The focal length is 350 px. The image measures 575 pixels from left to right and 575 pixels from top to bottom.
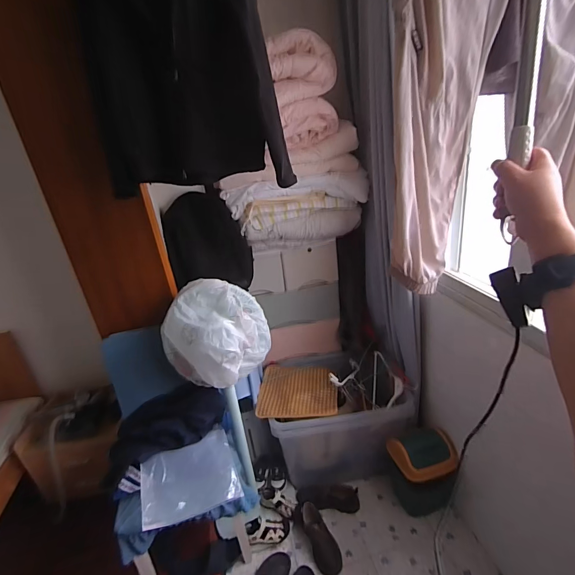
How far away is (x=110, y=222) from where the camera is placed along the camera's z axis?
1.361 meters

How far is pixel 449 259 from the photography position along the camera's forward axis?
1.398 meters

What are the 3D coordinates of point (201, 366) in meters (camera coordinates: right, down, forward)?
(-0.325, 0.301, 1.323)

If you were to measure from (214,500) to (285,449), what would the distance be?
492 mm

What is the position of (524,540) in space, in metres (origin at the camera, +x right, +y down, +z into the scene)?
(0.857, 0.914, 1.202)

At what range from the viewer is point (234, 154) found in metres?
1.198

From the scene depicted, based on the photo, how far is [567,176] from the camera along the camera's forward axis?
0.731m

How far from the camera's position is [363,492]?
1717 millimetres

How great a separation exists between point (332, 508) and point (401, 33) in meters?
1.832

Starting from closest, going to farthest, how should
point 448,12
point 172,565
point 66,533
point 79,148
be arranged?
point 448,12
point 79,148
point 172,565
point 66,533

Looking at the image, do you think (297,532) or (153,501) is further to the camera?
(297,532)

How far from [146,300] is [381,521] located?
146.2 centimetres

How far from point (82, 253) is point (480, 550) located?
203.6 centimetres

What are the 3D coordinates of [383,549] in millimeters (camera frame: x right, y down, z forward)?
(422, 1144, 1468)

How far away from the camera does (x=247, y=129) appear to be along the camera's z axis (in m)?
1.162

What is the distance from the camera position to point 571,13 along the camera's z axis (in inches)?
24.23

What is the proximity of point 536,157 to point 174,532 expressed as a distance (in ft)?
6.002

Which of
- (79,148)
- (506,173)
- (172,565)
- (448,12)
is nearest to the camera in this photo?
(506,173)

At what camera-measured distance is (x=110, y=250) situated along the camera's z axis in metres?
1.407

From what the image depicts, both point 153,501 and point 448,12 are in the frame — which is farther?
point 153,501

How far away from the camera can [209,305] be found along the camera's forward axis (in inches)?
55.81

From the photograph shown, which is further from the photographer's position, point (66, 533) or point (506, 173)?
point (66, 533)

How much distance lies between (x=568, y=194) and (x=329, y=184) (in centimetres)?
104.1
